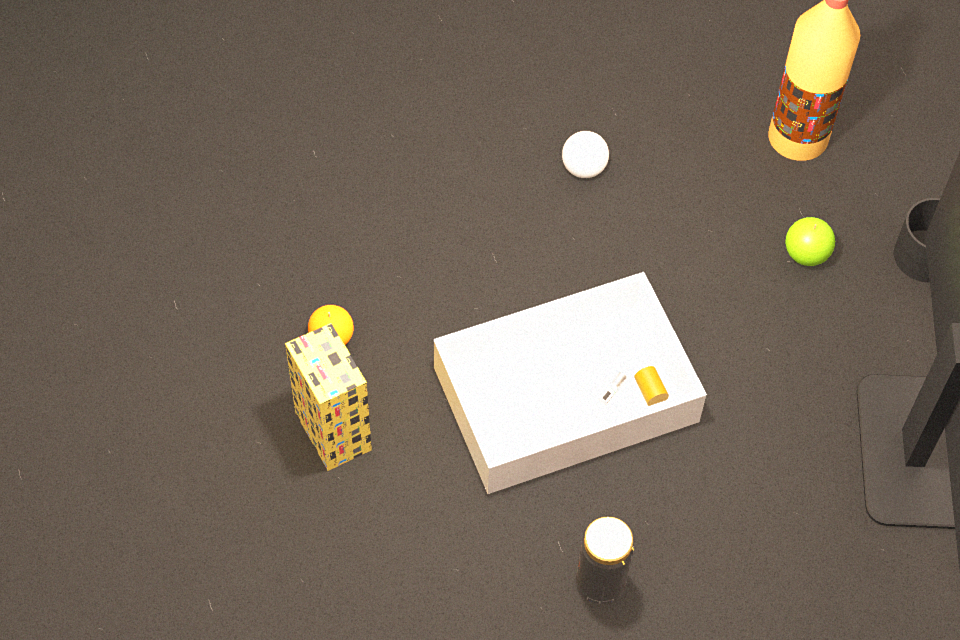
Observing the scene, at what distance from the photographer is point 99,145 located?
258.6cm

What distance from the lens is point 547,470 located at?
231.7 centimetres

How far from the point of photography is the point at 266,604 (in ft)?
7.300

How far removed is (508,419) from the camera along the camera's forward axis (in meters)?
2.362

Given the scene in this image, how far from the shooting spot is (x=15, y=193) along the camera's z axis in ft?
8.334

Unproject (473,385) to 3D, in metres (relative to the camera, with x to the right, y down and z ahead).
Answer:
(-0.009, 0.087, 2.388)

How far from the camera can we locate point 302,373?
2.188 m

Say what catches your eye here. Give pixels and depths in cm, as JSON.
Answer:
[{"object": "jar", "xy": [604, 560], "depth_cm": 212.1}, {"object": "cylinder", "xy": [651, 385], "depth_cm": 235.7}]

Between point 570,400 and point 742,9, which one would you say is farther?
point 742,9

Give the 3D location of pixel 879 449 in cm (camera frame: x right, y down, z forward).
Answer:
(52.2, 16.9, 234.1)

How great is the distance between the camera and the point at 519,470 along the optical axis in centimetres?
228.4

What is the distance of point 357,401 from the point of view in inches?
87.03

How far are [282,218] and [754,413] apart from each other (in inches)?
28.03

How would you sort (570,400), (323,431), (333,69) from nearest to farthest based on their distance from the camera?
(323,431)
(570,400)
(333,69)

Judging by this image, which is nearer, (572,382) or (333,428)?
(333,428)

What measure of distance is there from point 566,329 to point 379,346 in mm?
255

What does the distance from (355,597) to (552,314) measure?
1.505 ft

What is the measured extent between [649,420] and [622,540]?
0.223 meters
